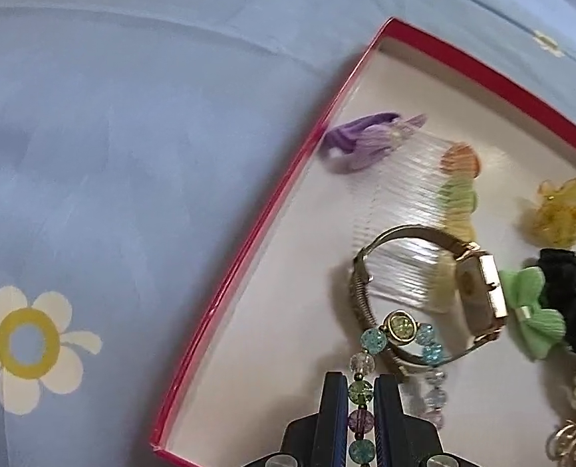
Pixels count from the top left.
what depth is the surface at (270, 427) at It's about 13 cm away.
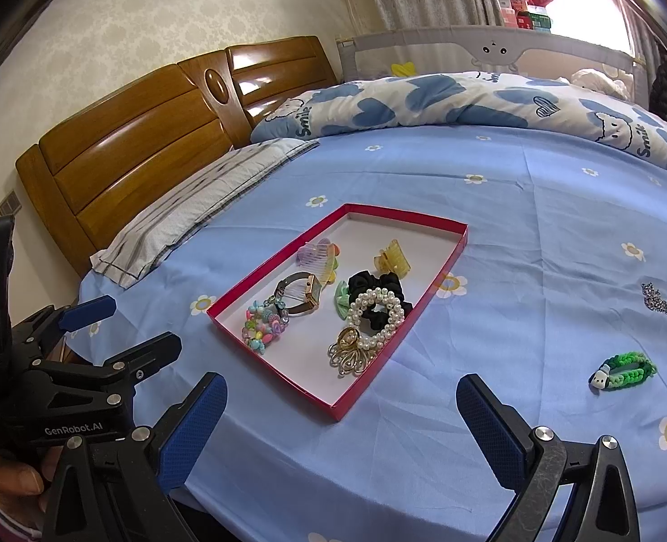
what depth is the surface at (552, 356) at It's about 19 cm away.
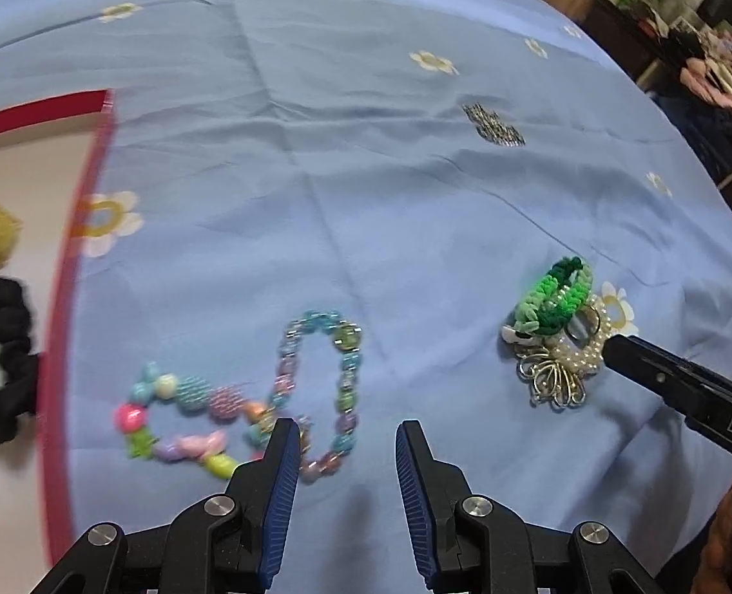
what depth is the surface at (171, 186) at It's about 19 cm away.
